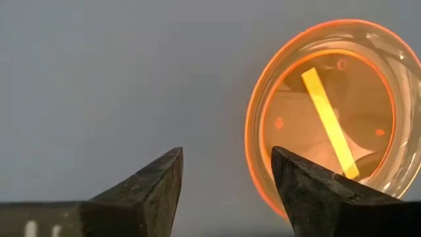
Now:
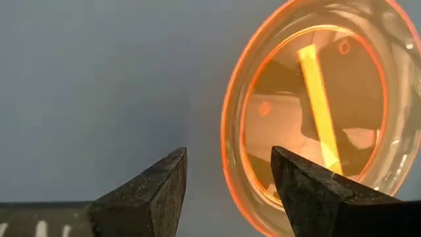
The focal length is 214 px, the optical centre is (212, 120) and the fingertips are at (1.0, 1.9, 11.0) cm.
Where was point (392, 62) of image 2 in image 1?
[390, 71]
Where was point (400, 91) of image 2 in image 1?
[403, 96]
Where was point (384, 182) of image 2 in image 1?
[396, 177]
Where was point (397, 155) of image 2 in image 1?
[406, 155]
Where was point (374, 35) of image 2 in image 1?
[367, 52]
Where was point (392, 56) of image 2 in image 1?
[389, 66]
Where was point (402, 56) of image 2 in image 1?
[397, 65]
